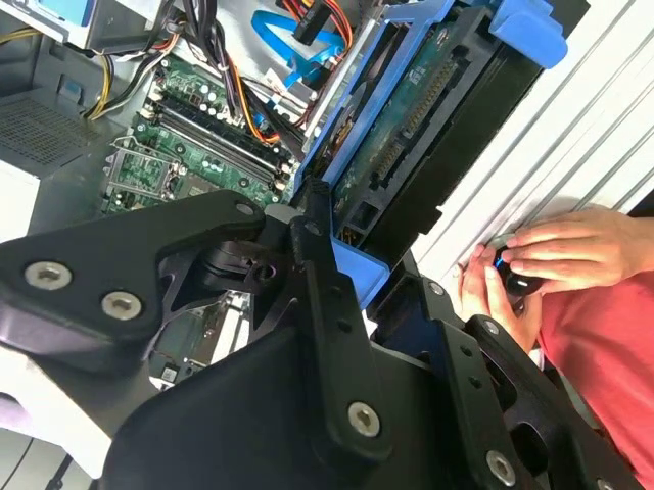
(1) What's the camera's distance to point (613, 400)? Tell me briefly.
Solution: It's 61.5cm away.
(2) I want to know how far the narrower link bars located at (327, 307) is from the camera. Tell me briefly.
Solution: Looks like 8.3cm.
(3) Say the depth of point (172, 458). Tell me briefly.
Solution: Point (172, 458) sits about 5.4cm away.
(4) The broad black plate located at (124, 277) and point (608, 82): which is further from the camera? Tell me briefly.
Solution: Point (608, 82) lies farther out.
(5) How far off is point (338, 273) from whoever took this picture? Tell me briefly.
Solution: The depth is 9.7cm.
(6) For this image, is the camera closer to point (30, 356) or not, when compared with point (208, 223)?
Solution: yes
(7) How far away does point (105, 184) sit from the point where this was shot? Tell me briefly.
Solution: It's about 44.9cm away.
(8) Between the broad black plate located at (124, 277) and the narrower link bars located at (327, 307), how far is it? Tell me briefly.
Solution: Around 3.9cm.
